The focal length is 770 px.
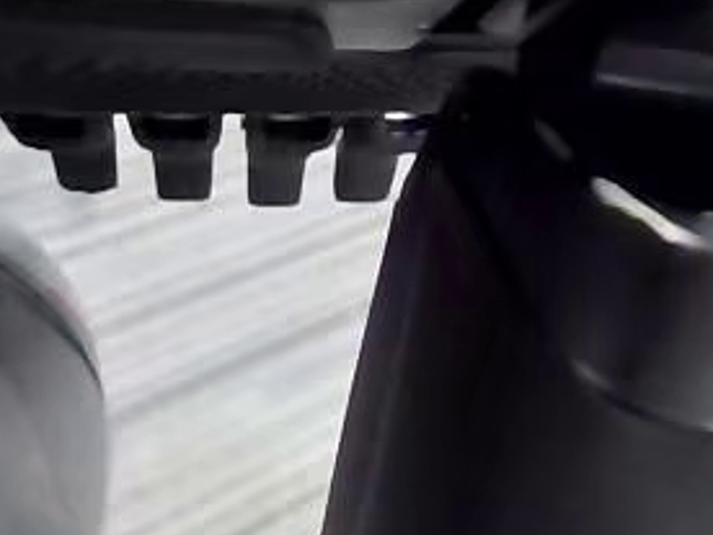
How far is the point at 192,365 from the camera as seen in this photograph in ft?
2.124

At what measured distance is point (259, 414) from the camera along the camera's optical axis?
68.8 cm

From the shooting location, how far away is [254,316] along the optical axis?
0.679m

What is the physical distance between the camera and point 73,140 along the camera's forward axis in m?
0.116

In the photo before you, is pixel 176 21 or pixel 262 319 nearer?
pixel 176 21

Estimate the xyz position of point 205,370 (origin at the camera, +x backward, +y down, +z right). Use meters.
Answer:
(-0.654, 0.091, -0.132)

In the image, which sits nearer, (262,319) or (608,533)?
(608,533)

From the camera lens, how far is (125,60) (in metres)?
0.059

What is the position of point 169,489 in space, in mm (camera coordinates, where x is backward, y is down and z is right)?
(-642, 191, -161)

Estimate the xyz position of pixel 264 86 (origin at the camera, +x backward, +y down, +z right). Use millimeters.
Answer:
(-66, -16, -8)

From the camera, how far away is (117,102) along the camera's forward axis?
78 mm

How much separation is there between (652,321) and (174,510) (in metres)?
0.657

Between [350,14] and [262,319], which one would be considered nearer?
[350,14]

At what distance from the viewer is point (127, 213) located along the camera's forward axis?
60.6cm

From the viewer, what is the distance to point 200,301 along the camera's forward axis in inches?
25.54

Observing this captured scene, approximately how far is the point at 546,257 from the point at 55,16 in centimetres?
3.7

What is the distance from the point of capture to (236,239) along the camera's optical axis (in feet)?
2.180

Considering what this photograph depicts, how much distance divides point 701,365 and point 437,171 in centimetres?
2.3

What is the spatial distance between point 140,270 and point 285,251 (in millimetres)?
138

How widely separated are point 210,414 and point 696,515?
2.101 feet

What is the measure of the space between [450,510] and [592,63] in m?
0.030
